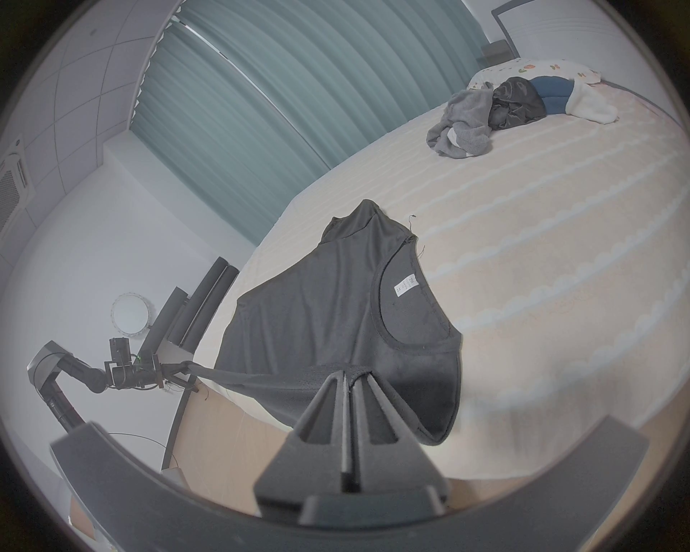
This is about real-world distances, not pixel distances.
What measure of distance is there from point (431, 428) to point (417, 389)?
37mm

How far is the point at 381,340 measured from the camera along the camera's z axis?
0.204 meters

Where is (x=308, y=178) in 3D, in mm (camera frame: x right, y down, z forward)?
(-347, -936, 1643)

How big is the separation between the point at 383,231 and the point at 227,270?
2.376 m

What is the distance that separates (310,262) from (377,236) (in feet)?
0.602

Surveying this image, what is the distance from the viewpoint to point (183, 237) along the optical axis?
5.956 feet

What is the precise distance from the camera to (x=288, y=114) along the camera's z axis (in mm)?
1208

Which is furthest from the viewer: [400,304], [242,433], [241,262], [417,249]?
[241,262]

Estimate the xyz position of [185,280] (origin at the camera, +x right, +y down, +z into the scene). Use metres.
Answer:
(-1.911, 0.052, 1.812)

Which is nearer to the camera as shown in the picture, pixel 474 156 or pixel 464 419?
pixel 464 419

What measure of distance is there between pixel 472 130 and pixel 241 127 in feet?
6.304

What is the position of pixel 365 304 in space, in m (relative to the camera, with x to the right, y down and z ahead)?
(0.029, 0.040, 0.256)

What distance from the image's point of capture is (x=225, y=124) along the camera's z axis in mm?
1261

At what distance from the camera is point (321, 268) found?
0.393m

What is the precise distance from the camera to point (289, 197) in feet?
6.044

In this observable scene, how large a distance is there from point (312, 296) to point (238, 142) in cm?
196.1

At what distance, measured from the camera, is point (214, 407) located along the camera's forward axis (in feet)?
3.706

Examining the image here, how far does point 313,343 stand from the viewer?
0.273 meters

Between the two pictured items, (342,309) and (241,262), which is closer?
(342,309)

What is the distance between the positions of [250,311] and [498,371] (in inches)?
21.96

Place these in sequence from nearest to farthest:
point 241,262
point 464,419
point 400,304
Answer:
point 464,419
point 400,304
point 241,262

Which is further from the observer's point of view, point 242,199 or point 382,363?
point 242,199

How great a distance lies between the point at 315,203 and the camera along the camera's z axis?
0.828m
